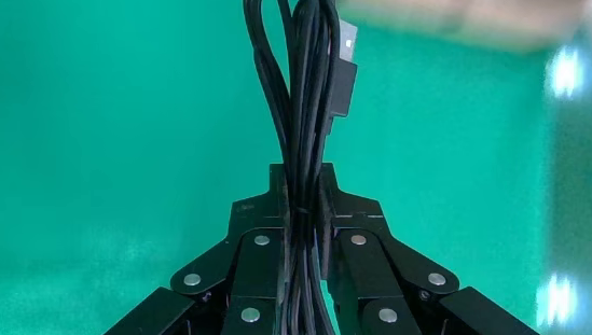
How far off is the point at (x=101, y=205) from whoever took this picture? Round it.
Roughly 28 centimetres.
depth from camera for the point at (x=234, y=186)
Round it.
Roughly 31 centimetres.
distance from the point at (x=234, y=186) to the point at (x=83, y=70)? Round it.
Roughly 12 centimetres.
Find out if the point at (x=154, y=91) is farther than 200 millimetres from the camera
Yes.
